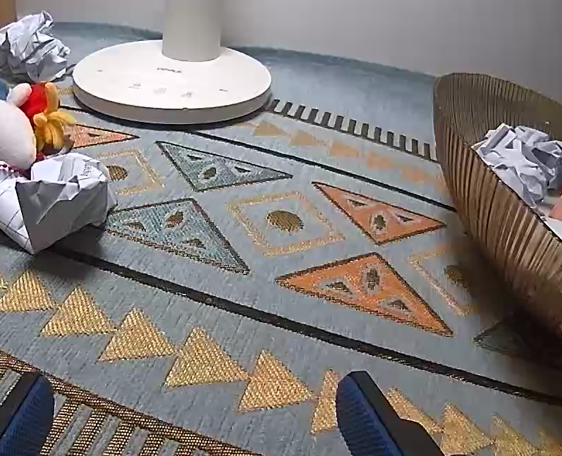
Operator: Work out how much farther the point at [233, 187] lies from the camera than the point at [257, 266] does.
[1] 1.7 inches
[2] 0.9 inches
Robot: 1
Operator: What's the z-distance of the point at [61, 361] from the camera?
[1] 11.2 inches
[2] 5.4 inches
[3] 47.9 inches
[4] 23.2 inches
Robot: 2
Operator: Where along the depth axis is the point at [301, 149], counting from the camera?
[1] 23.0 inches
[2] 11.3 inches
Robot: 2
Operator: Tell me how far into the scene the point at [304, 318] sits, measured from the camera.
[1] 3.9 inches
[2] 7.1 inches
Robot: 2
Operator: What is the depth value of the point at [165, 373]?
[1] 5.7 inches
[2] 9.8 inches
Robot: 1
